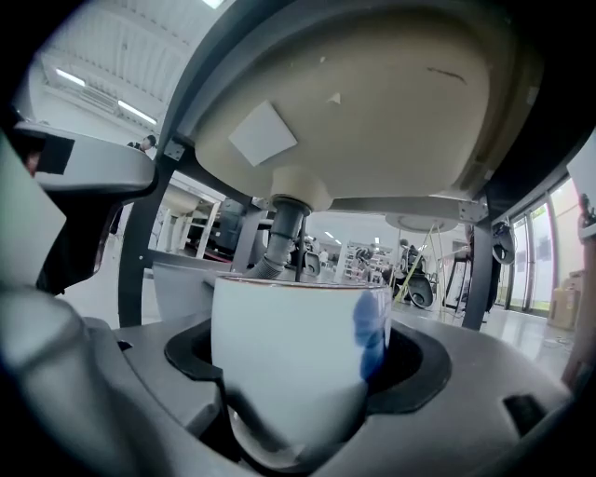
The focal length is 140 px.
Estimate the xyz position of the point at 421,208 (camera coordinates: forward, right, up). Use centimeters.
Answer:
(22.5, 24.3, 6.2)

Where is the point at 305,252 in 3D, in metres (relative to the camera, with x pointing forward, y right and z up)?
(2.394, 0.122, -0.231)

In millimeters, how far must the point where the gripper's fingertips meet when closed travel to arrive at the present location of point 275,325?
55

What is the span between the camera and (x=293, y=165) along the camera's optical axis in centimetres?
16.2

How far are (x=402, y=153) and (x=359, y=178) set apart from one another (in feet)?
0.196

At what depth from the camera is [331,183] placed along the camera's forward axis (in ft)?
0.597

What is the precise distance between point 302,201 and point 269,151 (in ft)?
0.242

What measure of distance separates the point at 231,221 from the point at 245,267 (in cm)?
80.2

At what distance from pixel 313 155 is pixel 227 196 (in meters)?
0.368

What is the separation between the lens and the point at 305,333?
0.175 ft

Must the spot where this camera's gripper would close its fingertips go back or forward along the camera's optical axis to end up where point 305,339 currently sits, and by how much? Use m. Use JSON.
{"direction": "back", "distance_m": 0.054}

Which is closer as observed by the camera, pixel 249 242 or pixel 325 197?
pixel 325 197

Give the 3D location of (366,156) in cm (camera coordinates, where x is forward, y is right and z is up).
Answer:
(12.4, 6.9, 8.5)

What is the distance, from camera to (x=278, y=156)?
153 millimetres

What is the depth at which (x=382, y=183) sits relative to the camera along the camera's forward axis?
0.157m

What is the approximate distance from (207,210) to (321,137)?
0.896 metres

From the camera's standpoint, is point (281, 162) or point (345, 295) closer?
point (345, 295)

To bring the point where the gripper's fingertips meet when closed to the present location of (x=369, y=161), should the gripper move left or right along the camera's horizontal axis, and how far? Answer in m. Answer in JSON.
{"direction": "right", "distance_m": 0.082}

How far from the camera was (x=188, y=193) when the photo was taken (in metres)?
0.655

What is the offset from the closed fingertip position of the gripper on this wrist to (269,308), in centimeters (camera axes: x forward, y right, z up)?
(-5.0, -0.6, 2.3)

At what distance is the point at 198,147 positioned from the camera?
0.687 ft

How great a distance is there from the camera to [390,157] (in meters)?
0.116

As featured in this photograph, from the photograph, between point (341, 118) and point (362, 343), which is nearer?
point (362, 343)

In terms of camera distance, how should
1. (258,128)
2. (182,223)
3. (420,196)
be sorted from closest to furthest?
(258,128) < (420,196) < (182,223)

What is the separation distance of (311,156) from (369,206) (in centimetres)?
19.9

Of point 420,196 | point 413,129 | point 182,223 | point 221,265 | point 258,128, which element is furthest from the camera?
point 182,223

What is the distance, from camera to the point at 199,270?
0.350 meters
